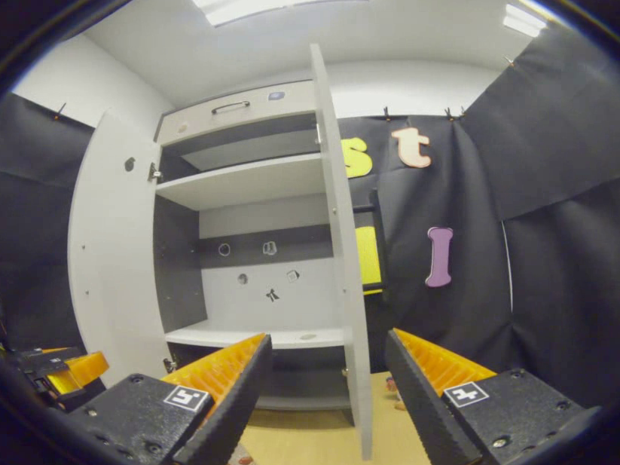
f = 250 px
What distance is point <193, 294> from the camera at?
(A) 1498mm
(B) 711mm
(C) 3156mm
B
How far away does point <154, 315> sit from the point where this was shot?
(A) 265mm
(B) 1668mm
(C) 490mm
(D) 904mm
C
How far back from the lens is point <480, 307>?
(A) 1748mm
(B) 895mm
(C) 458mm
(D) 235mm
B
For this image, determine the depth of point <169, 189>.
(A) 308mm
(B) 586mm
B
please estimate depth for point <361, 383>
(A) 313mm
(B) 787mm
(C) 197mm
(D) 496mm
C
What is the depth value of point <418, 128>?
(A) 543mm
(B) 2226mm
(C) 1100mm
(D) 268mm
C
